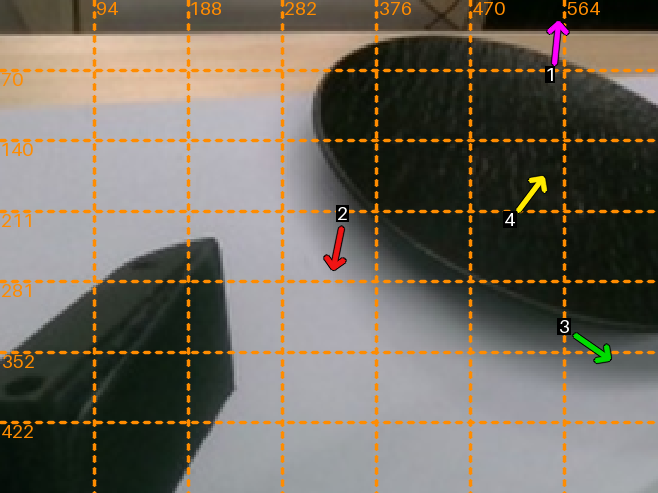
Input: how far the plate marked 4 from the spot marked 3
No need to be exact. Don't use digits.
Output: four inches
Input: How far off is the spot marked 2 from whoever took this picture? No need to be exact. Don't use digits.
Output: ten inches
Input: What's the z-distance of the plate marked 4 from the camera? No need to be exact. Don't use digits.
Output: twelve inches
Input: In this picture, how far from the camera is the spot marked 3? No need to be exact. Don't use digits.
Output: nine inches
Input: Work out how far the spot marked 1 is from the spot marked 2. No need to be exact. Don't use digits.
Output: fifty-six inches
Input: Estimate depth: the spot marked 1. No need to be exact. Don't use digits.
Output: fifty-eight inches
